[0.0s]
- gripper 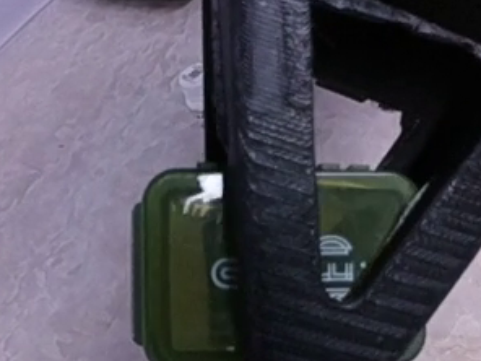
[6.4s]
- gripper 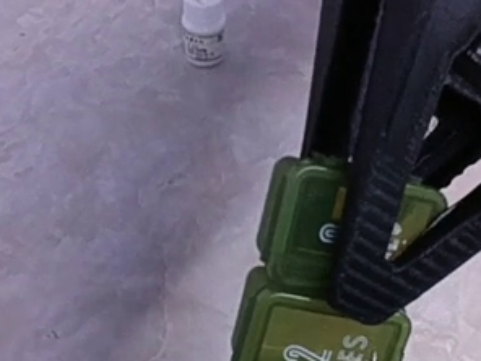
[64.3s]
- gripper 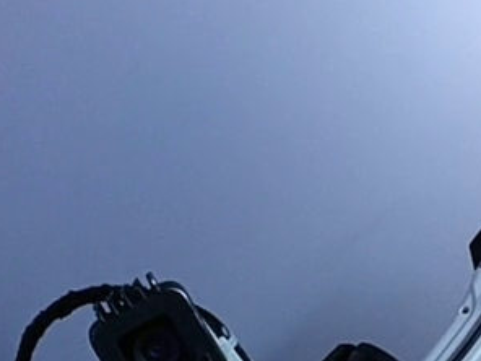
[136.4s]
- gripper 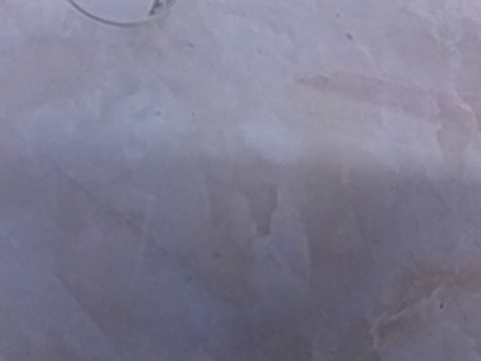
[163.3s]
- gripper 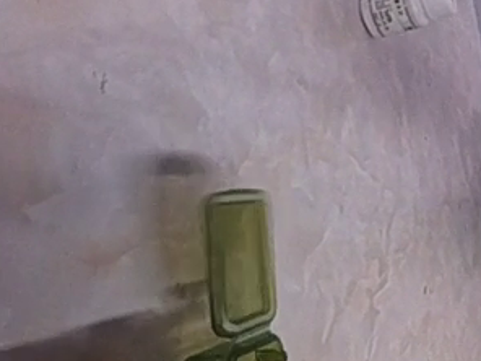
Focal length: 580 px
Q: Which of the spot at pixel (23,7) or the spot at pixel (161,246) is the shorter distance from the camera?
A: the spot at pixel (23,7)
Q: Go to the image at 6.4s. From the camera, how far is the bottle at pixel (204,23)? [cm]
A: 35.6 cm
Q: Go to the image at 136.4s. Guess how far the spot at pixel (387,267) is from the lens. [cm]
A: 14.8 cm
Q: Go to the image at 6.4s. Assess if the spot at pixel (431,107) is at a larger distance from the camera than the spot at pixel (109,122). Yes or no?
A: no
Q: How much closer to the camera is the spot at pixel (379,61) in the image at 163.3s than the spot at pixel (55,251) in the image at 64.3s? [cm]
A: 38.7 cm
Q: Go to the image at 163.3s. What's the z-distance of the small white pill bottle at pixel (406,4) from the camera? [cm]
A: 29.7 cm
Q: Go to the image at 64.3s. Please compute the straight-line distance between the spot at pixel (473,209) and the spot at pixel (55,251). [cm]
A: 51.2 cm
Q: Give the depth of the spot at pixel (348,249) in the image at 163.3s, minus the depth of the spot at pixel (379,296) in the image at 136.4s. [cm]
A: 11.9 cm
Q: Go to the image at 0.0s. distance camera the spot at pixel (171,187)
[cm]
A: 7.8 cm
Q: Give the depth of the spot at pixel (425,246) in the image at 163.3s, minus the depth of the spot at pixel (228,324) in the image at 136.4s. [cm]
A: 22.4 cm
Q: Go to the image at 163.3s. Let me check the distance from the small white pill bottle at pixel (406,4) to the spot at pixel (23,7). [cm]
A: 22.3 cm
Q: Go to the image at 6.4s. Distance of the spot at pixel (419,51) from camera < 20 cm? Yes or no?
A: yes
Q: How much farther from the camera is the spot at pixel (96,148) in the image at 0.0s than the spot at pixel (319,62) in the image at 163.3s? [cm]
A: 18.5 cm
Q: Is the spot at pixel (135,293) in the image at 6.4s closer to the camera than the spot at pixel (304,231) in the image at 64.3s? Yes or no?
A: yes
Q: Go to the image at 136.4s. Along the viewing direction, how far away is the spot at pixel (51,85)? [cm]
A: 13.2 cm
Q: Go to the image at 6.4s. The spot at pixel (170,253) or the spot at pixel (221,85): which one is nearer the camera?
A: the spot at pixel (170,253)
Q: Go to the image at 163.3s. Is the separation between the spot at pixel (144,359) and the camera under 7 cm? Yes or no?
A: no
